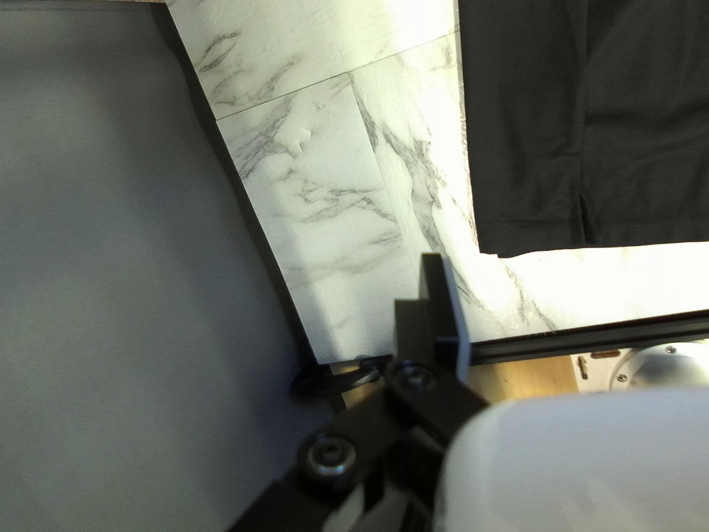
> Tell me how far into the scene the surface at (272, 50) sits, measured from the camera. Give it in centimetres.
52.8
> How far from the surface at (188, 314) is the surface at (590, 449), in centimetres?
50.1
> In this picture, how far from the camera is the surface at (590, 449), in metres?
0.072
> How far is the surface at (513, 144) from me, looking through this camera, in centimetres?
48.4
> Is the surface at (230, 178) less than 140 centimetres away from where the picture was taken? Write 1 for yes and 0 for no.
1
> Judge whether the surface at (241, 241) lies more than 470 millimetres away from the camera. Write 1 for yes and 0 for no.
1
